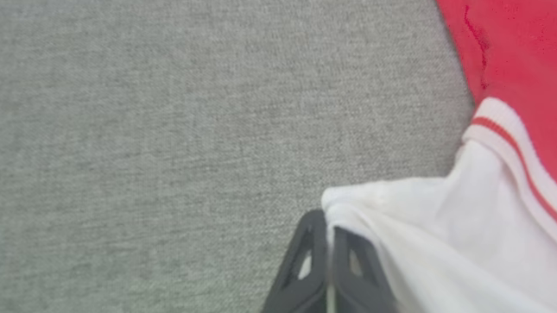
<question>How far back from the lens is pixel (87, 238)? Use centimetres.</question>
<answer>12.2 centimeters</answer>
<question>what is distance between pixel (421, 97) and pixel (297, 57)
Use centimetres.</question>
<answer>4.5 centimeters</answer>
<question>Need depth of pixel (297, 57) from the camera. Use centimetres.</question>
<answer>15.0 centimeters</answer>
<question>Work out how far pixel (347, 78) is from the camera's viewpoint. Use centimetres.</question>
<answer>14.3 centimeters</answer>
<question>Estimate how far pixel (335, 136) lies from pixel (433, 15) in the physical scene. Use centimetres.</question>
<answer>6.7 centimeters</answer>
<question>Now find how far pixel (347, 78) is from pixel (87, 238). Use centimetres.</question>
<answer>9.1 centimeters</answer>
